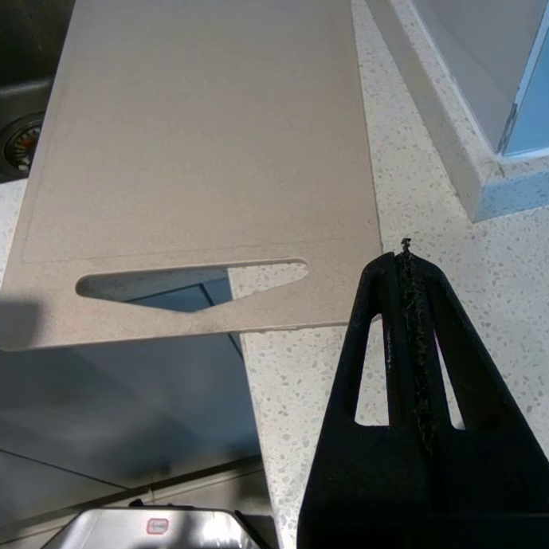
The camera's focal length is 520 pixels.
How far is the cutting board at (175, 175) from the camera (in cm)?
37.6
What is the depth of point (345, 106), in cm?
39.1
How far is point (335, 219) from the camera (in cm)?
34.9
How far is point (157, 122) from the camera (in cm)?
39.1
